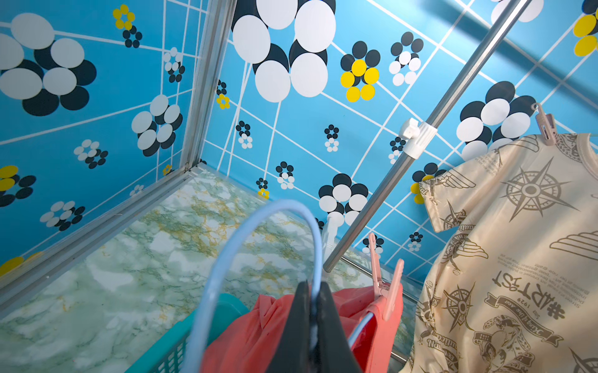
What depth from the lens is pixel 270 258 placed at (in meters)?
0.506

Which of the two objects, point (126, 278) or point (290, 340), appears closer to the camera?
point (290, 340)

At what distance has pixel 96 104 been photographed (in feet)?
1.082

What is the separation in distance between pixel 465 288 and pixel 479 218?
14.6cm

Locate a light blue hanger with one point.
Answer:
(226, 246)

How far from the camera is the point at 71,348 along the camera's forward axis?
273mm

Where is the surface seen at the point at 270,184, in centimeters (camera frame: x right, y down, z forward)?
(-12.1, 2.6, 65.6)

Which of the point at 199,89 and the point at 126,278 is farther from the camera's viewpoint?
the point at 199,89

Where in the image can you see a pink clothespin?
[393,290]

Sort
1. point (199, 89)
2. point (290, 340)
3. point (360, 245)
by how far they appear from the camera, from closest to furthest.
point (290, 340) → point (199, 89) → point (360, 245)

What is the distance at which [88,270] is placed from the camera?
13.20 inches

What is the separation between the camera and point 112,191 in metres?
0.439

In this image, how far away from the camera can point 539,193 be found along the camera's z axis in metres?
0.383

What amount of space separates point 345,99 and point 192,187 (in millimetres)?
449

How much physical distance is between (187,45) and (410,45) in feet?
1.562

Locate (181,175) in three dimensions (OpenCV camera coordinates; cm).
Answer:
(-35.1, 0.1, 57.5)

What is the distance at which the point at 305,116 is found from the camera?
21.56 inches

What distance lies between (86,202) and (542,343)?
83.3 cm

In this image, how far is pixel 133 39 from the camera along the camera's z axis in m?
0.335
